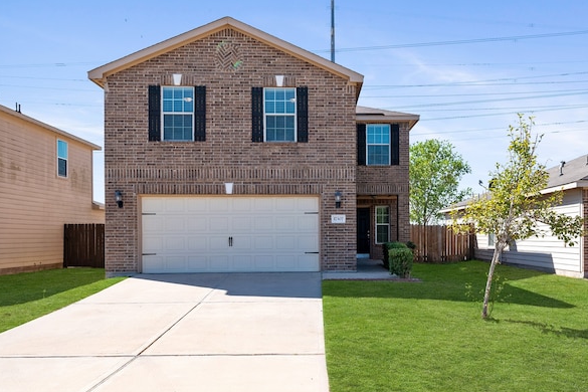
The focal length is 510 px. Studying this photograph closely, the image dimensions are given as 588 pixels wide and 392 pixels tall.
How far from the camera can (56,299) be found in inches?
436

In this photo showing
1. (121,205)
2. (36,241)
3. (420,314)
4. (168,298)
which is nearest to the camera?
(420,314)

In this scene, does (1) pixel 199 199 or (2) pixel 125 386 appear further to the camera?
(1) pixel 199 199

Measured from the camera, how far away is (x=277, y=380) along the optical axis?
579cm

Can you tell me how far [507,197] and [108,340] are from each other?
6.76 meters

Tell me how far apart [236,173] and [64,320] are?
6.42m

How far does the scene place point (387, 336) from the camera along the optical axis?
734 cm

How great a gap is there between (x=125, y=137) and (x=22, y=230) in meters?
7.28

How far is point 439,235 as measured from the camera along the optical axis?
21.0 metres

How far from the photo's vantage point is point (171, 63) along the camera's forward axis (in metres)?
14.3

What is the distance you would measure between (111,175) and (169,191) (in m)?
1.70

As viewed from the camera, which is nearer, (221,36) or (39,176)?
(221,36)

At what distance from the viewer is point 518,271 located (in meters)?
16.7

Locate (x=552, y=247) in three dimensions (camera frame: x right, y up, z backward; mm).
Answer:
(8246, -1652, -16311)

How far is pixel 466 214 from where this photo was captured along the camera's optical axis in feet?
29.7

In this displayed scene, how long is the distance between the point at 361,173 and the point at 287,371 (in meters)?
13.7

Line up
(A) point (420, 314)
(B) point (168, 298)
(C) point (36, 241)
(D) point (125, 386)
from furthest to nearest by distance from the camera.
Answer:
(C) point (36, 241)
(B) point (168, 298)
(A) point (420, 314)
(D) point (125, 386)

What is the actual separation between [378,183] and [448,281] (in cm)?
636

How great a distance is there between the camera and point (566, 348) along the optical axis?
6960 mm

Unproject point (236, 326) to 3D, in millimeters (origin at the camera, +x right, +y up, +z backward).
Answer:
(-948, -2152, -8344)

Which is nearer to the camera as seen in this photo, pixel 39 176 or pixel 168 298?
pixel 168 298

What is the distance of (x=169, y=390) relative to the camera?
550 centimetres

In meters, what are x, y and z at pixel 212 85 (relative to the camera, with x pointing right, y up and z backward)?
(-2.30, 3.11, -14.28)
